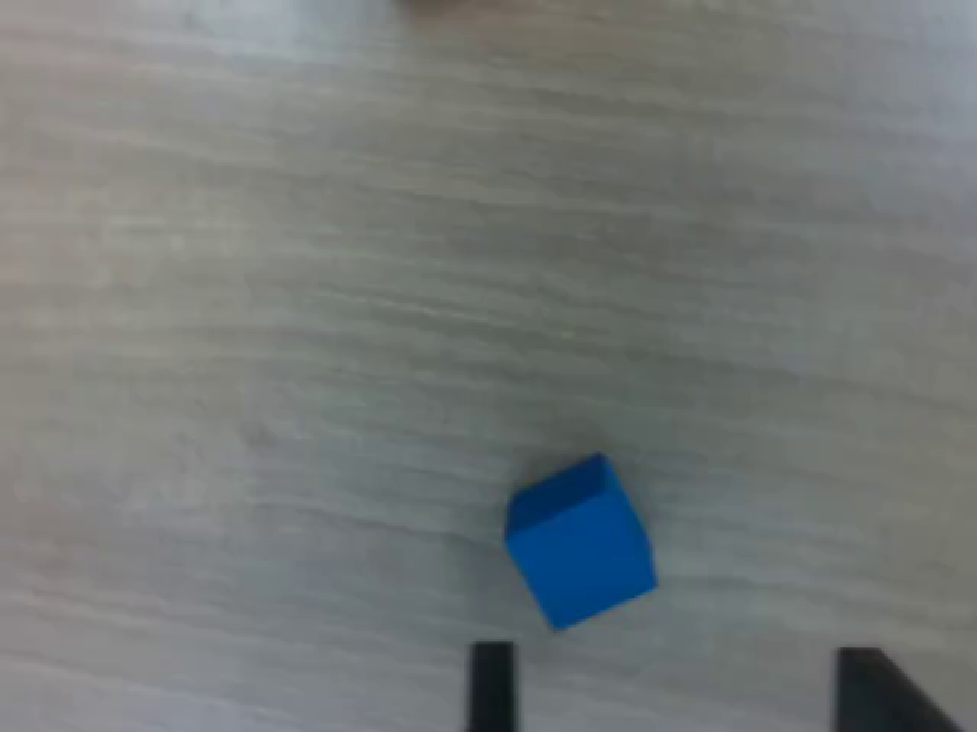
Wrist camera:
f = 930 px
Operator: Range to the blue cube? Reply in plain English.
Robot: It's roughly 0.201 m from the lens.
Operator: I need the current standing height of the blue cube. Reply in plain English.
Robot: I'd say 0.026 m.
